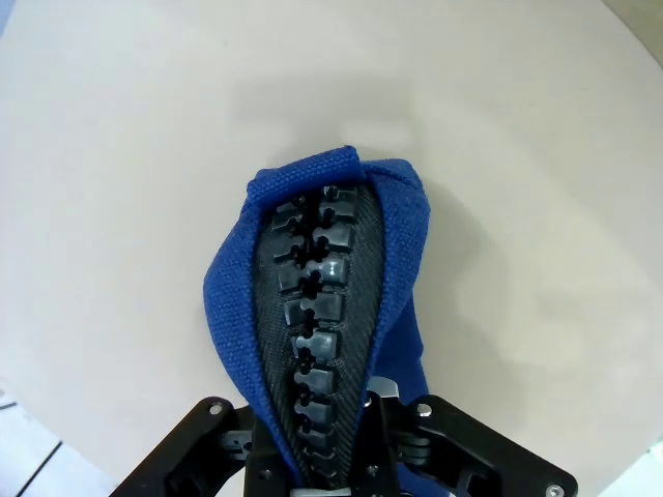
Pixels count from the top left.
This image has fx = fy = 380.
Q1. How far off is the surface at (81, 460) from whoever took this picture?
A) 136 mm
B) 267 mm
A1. B)

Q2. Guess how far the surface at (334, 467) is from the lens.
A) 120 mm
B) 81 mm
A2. B)

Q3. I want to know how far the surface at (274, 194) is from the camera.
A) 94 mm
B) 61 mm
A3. A)

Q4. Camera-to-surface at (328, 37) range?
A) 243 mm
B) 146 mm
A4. B)

